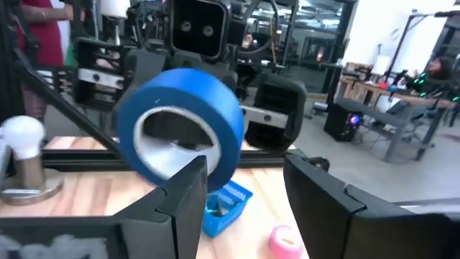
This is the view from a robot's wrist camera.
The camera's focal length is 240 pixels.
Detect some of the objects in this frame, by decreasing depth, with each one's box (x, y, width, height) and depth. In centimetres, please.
wooden workbench: [340, 78, 116, 31], 375.7 cm
black computer tower: [323, 104, 39, 38], 338.9 cm
blue plastic basket: [203, 181, 50, 56], 48.4 cm
wooden workbench: [0, 137, 296, 122], 47.1 cm
metal lamp base: [0, 168, 64, 38], 42.0 cm
pink tape roll: [269, 225, 34, 34], 40.4 cm
white light bulb: [2, 116, 43, 44], 40.3 cm

